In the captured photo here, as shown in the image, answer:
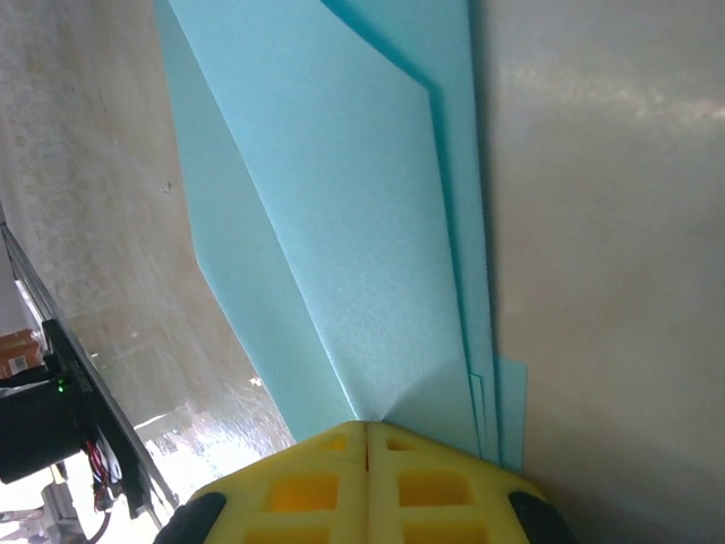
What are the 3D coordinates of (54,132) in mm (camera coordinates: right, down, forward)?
(-161, -76, 230)

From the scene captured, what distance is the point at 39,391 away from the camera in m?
0.336

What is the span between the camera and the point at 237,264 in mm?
119

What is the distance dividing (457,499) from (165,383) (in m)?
0.164

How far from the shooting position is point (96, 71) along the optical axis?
16.1 centimetres

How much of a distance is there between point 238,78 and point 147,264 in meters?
0.105

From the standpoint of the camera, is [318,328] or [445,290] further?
[318,328]

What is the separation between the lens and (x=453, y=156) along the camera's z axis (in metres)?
0.063

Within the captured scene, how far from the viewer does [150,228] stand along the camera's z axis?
0.531 ft

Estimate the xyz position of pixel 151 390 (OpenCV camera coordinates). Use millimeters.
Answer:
(-104, 56, 219)

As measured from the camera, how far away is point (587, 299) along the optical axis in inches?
2.17

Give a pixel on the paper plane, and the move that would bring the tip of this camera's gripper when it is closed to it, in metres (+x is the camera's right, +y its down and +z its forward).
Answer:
(341, 227), offset (-0.005, -0.045, -0.010)

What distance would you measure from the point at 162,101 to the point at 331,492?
11.5 cm

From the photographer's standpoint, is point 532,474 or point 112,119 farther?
point 112,119

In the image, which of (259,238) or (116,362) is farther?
(116,362)

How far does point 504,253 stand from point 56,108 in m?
0.244

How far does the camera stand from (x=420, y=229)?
6.9 centimetres

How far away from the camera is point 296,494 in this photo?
7.2 centimetres
